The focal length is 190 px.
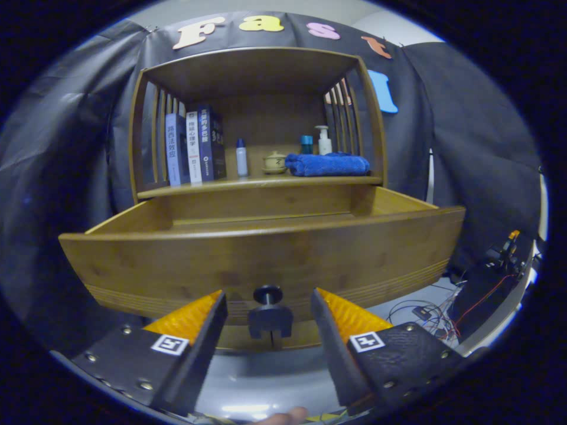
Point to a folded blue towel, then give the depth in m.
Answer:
(328, 164), 0.406 m

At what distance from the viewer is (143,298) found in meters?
0.15

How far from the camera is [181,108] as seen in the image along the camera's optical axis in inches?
21.72

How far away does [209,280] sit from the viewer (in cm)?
14.8

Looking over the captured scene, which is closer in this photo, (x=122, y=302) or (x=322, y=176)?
(x=122, y=302)

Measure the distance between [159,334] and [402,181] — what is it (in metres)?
1.05

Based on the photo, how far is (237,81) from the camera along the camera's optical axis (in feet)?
1.49

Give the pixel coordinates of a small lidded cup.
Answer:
(275, 162)

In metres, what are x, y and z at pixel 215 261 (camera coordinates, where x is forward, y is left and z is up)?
(0.143, 0.054, -0.044)

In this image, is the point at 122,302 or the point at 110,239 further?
the point at 122,302

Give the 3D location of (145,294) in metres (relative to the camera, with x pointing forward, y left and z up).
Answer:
(0.148, 0.145, -0.099)

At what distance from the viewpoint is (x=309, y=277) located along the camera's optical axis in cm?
15.8

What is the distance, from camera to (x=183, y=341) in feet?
0.20

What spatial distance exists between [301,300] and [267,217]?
13.41 inches

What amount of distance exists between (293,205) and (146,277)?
39.2 centimetres

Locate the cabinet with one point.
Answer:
(253, 65)

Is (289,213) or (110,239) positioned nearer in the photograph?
(110,239)

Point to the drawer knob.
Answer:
[268, 310]

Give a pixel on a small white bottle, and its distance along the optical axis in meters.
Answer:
(241, 157), 0.570 meters

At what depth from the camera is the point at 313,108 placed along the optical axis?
64.9 cm

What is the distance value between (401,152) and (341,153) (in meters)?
0.53

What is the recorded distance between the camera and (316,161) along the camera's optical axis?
0.41m

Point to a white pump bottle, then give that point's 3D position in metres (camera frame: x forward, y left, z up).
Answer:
(323,140), at (0.606, -0.140, 0.282)
